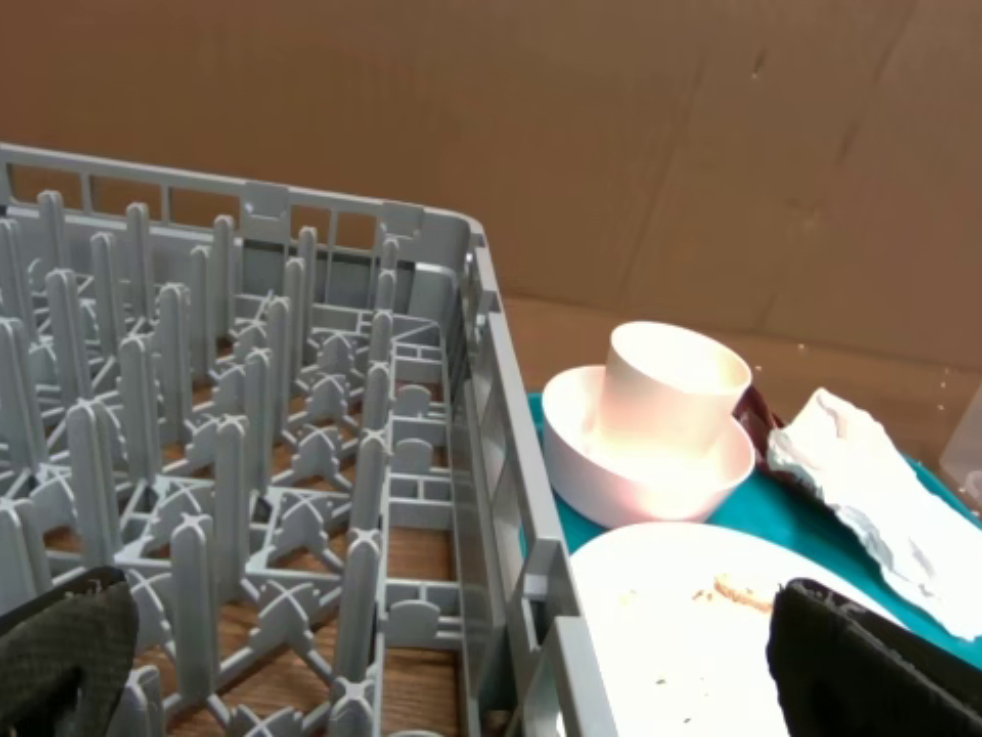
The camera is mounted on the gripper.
[request] How far the fingers are from the teal tray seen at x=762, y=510? Answer in metres. Roughly is fine. Just the number.
[reply] 0.36
[request] Could you tell me the side and height adjustment to line the gripper up with the plate seen at x=680, y=637? Answer in metres. Roughly is fine. Just the number. Use signs: + is right and down.
[reply] (+0.10, +0.17)
[request] Lateral offset, tool tip to the napkin seen at x=942, y=561? Answer in metres. Roughly is fine. Just the number. Count right as positive.
[reply] +0.26
[request] The plate seen at x=680, y=637 is how far from the camera? Answer in metres. Roughly is fine. Just the number.
[reply] 0.30
